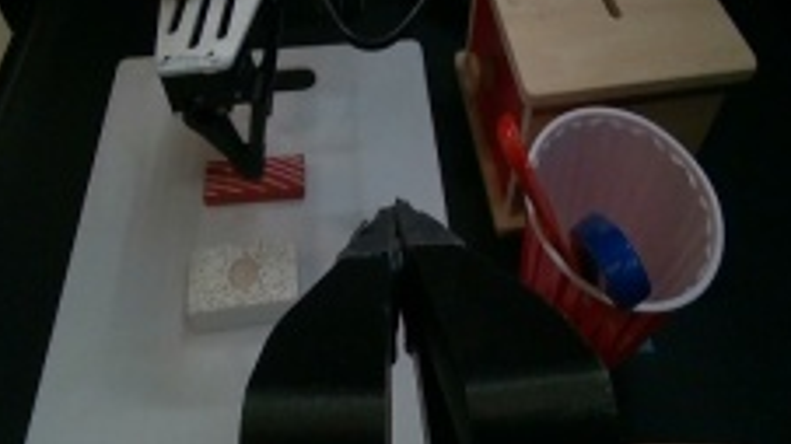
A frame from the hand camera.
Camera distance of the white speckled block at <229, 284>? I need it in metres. About 0.366 metres.
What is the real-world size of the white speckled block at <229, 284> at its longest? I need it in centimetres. About 6.9 centimetres.
